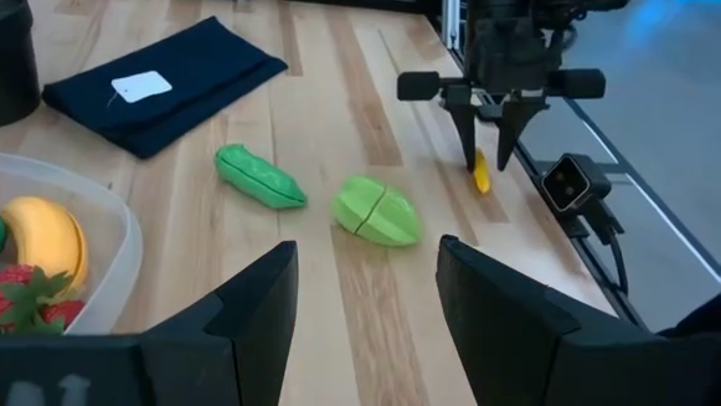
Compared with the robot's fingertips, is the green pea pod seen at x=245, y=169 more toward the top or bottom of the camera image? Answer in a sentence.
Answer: The green pea pod seen at x=245, y=169 is nearer the top of the camera image than the robot's fingertips.
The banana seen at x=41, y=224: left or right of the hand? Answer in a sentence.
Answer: Relative to the end effector, the banana seen at x=41, y=224 falls on the left.
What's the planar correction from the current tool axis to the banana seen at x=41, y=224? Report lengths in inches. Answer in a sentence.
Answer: To line the gripper up with the banana seen at x=41, y=224 in its own frame, it should move 8 inches left and 2 inches down.
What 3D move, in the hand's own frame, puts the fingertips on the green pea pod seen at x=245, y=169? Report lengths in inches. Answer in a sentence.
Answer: The TCP reaches the green pea pod seen at x=245, y=169 after a tool-frame translation of 3 inches left, 2 inches down and 9 inches forward.
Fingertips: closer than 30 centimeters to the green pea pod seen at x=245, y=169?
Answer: yes
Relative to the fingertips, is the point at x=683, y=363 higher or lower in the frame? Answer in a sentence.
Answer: In the frame, the point at x=683, y=363 appears lower than the fingertips.
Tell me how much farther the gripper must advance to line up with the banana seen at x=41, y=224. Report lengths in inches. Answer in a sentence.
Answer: The fingertips would draw even with the banana seen at x=41, y=224 after a forward move of 5 inches.
